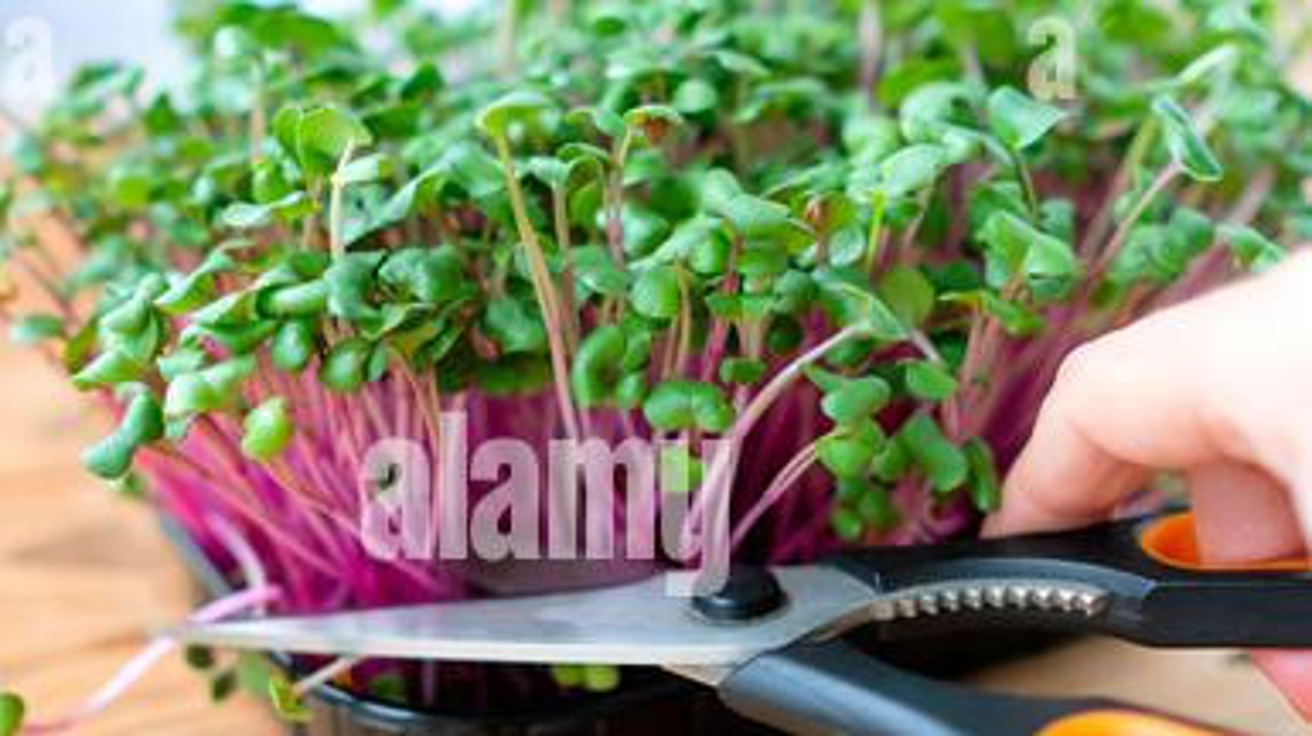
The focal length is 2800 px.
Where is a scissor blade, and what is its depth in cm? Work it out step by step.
Position in the image: (553, 625)
Edge pixels: (178, 638), (867, 598)
Apparent size = sqrt((867 - 178)^2 + (638 - 598)^2) = 690 px
Physical size: about 9.3 cm
Distance = focal length * physical size / apparent size = 2800 * 9.3 / 690 = 37.7 cm
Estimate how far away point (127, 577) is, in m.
0.506
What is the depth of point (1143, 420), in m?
0.357
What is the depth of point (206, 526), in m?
0.451
